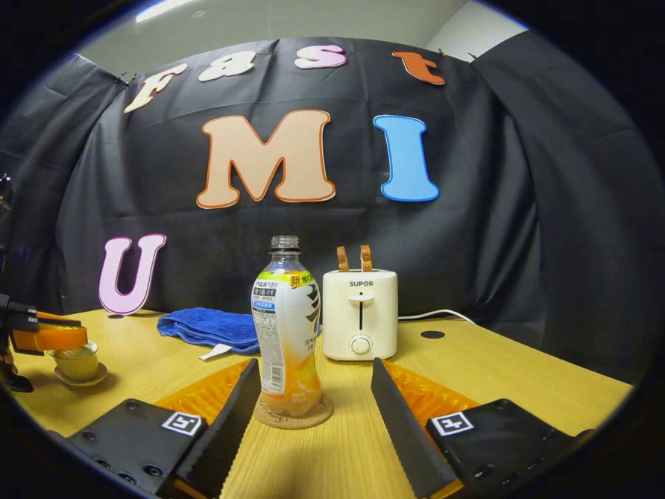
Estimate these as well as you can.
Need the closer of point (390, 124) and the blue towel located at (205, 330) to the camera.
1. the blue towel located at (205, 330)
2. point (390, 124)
1.

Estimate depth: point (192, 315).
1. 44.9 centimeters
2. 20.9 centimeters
1.

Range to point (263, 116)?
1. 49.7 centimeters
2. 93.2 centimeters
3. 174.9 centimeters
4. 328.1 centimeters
1.

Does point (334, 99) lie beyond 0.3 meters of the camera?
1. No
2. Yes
2.

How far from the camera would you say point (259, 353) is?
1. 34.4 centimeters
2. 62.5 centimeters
1.

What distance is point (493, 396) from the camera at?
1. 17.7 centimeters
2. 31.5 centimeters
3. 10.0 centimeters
1.

